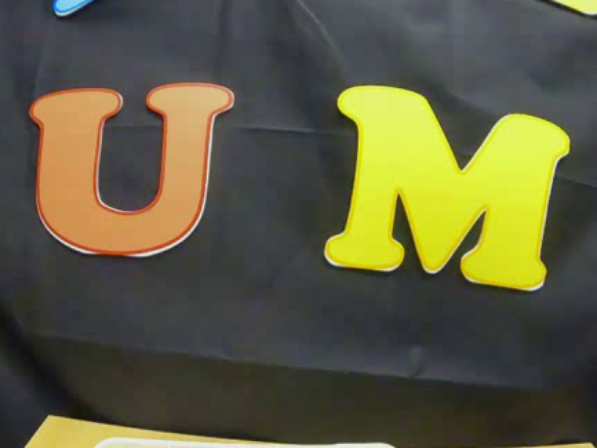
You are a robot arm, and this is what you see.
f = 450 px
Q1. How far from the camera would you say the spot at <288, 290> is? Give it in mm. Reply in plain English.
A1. It's roughly 577mm from the lens.

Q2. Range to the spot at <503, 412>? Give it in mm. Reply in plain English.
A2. 629mm.

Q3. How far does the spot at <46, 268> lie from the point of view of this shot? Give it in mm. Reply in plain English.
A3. The spot at <46, 268> sits about 568mm away.

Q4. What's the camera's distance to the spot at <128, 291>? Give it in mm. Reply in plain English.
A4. The spot at <128, 291> sits about 575mm away.

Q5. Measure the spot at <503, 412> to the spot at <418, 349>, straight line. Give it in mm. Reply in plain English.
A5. Somewhere around 235mm.

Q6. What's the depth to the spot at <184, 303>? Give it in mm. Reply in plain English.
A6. I'd estimate 579mm.

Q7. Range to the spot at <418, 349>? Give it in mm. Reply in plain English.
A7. It's about 602mm away.

